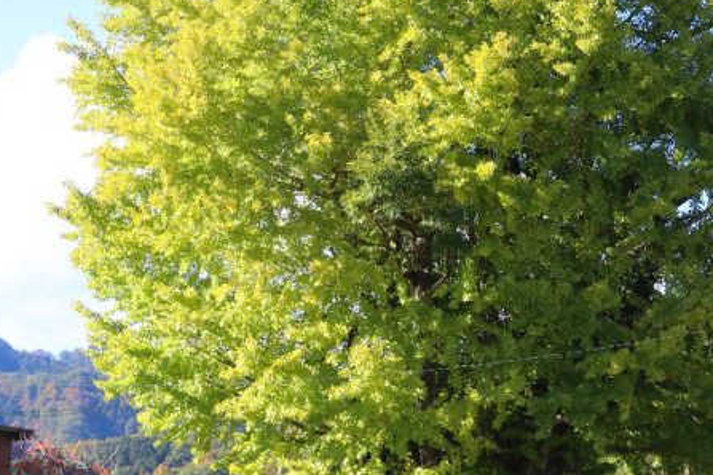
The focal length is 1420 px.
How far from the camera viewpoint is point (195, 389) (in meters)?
25.0

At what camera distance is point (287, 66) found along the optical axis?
79.3 feet

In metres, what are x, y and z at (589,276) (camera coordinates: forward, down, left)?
(24.60, 0.67, -4.03)

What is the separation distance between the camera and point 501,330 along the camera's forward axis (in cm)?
2428

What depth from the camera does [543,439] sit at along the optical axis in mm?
26092

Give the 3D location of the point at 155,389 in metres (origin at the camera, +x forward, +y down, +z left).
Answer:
(25.43, 2.69, 3.56)

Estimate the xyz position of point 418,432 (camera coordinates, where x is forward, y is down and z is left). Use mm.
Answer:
(23659, 3219, -1030)

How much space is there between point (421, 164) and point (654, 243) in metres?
4.54

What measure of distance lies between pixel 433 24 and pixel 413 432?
675 cm

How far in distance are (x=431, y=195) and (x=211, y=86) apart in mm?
4156

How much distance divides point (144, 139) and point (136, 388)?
4.75 meters

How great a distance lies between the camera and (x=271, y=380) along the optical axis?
2322cm

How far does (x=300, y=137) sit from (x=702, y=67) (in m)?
7.21

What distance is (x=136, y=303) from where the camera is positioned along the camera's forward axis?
84.2 ft

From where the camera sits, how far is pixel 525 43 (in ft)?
77.5

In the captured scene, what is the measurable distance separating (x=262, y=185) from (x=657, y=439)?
924cm

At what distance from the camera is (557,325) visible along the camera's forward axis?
2390cm

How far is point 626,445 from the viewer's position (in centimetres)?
2736
